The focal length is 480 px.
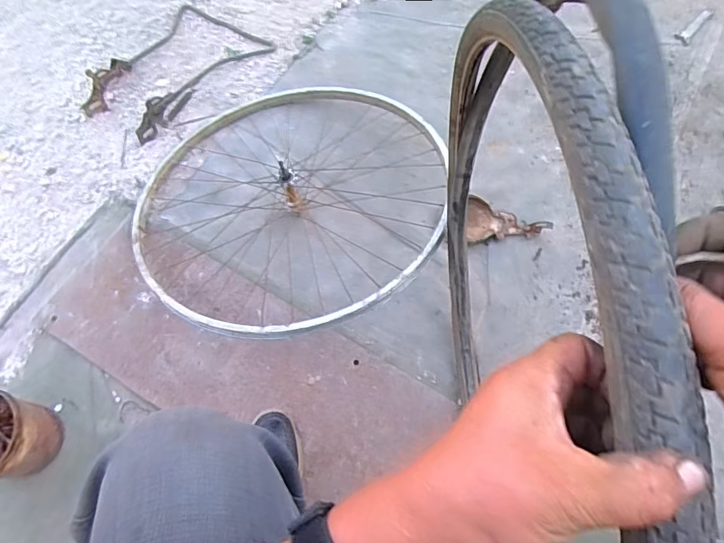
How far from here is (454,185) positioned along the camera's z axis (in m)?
0.71

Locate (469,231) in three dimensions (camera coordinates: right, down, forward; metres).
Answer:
(0.208, -0.079, 0.944)

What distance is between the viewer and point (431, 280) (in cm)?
88.4

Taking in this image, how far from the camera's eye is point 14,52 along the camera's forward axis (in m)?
1.03

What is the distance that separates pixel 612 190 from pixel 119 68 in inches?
41.72

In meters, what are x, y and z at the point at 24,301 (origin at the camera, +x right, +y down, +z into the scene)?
(-0.616, 0.055, 0.862)

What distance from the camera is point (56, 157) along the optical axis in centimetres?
95.6

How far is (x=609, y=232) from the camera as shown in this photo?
22.6 cm

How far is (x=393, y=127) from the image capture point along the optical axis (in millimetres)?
1003

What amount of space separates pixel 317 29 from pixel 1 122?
704mm

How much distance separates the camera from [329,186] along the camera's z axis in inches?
36.70

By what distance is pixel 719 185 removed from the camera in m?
0.98

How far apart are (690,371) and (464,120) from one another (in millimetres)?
487

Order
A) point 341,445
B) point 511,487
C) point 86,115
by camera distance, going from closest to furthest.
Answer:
point 511,487
point 341,445
point 86,115

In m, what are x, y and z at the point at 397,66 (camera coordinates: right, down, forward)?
(0.081, -0.472, 1.108)

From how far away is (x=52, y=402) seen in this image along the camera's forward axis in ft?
2.57

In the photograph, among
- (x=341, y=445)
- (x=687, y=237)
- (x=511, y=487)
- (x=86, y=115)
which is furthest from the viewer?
(x=86, y=115)

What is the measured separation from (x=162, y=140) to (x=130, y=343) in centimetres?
44.0

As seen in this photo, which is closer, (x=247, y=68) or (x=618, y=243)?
(x=618, y=243)

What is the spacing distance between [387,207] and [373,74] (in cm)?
35.1

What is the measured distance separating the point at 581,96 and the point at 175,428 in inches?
12.35

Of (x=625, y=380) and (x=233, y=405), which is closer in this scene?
(x=625, y=380)

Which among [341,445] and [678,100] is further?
[678,100]
